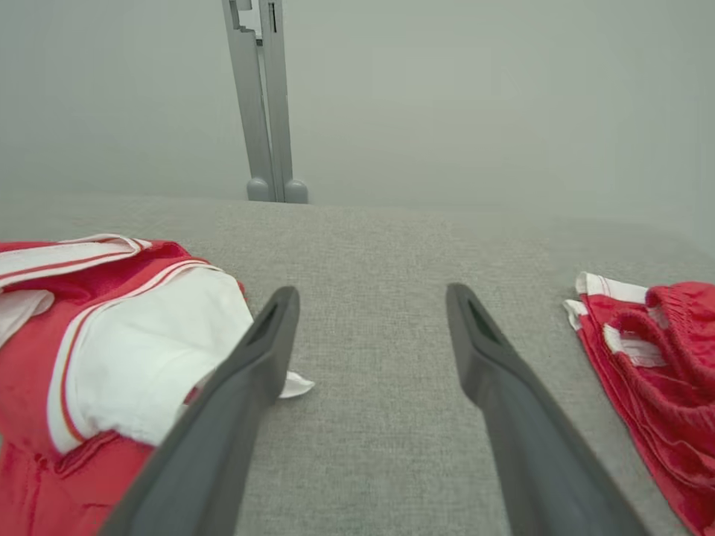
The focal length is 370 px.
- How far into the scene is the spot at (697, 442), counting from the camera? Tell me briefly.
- It's about 6.9 inches away.
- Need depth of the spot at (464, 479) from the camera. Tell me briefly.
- Approximately 7.0 inches.
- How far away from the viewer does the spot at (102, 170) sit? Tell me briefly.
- 25.3 inches from the camera.
